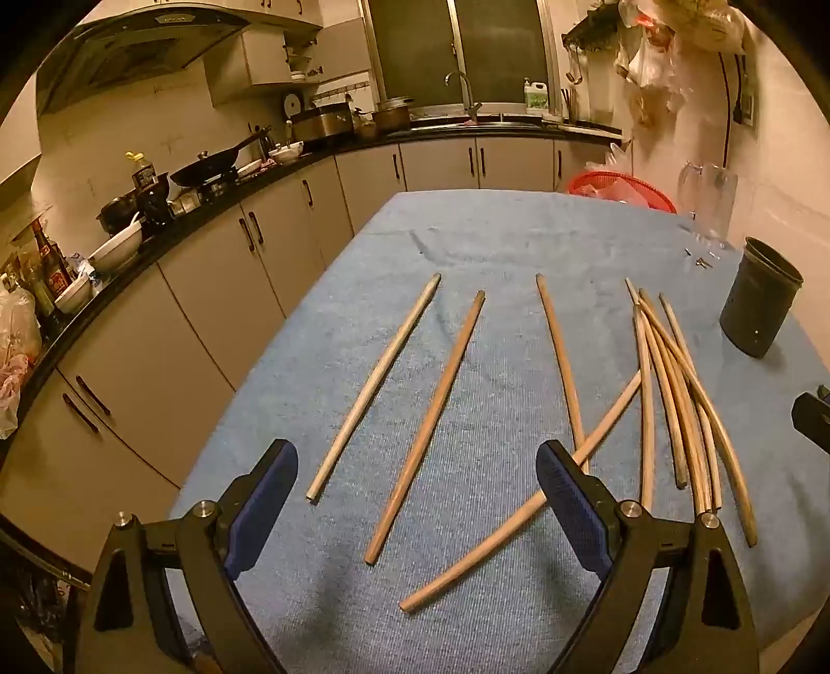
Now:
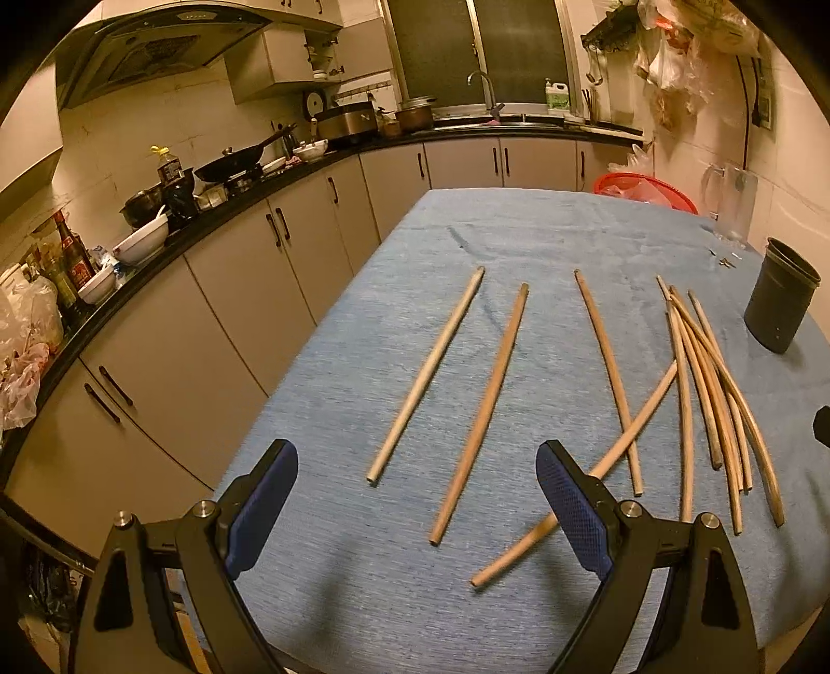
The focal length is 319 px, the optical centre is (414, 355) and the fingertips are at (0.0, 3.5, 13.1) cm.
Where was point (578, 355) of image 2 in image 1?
[532, 368]
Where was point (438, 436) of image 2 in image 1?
[377, 454]
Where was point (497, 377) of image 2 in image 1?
[442, 392]
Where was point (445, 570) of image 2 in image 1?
[380, 590]
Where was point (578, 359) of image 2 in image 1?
[532, 371]
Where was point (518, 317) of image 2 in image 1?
[470, 327]
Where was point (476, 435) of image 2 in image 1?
[415, 454]
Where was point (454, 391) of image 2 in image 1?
[398, 407]
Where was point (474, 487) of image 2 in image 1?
[412, 507]
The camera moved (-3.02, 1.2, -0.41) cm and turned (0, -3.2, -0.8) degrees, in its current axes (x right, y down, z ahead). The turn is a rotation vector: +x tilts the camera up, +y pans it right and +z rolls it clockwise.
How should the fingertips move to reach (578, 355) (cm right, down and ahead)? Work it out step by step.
Same point in image 1: (532, 368)
Lens distortion: too large to triangulate
Depth ≈ 25.1 cm
Right of the camera ≈ 14.2 cm
Down from the camera ≈ 0.0 cm
Offset = (right, down, depth) - fingertips = (14.2, 0.0, 25.1) - (0.0, 3.5, 13.1) = (14.2, -3.5, 12.0) cm
Between the fingers? no
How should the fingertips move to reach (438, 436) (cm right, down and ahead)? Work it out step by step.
Same point in image 1: (377, 454)
Lens distortion: small
With the camera's turn undone = (377, 454) rotated by (0, 3.2, 0.8) degrees = (394, 453)
Shift in x = 394 - 438 = -44 px
Pixels from centre = 394 - 414 = -20 px
Depth = (focal length * move right - pixels from centre * move ahead) / shift = (319 * (-3.02) - (-20) * (-0.41)) / (-44) = (-963.38 - 8.2) / (-44) = -971.58 / (-44) = 22.1 cm
Right of the camera = (x - centre x) * depth / focal length = (438 - 414) * 22.1 / 319 = 1.7 cm
Down from the camera = (y - centre y) * depth / focal length = (436 - 355) * 22.1 / 319 = 5.6 cm
Offset = (right, down, depth) - fingertips = (1.7, 5.6, 22.1) - (0.0, 3.5, 13.1) = (1.7, 2.1, 9.0) cm
Between the fingers? no
